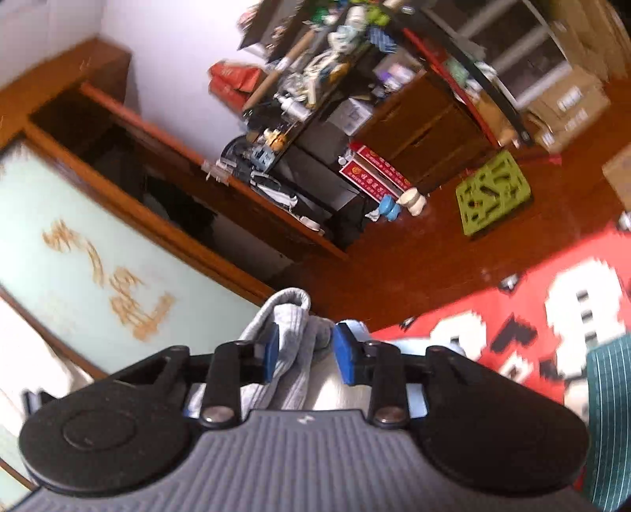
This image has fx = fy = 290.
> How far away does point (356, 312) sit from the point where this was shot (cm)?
138.2
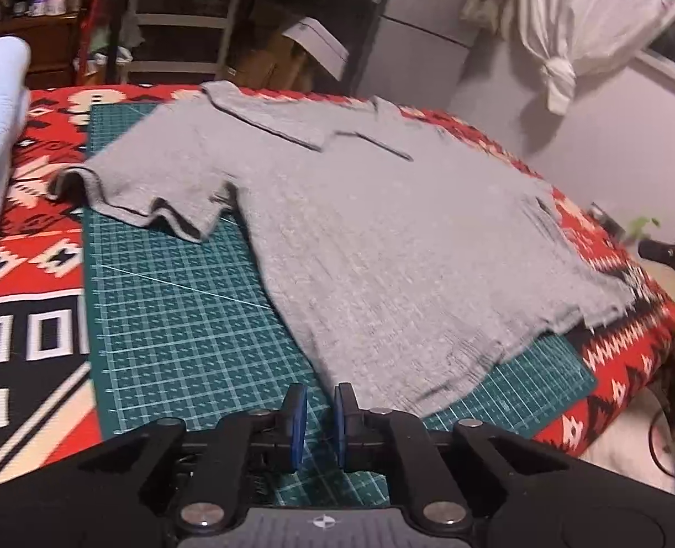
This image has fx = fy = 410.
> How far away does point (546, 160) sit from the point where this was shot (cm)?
149.4
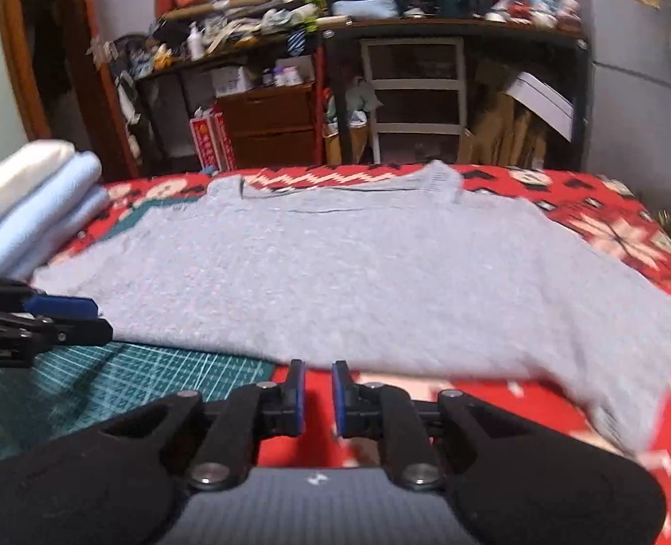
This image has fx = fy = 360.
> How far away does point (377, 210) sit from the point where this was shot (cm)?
31.6
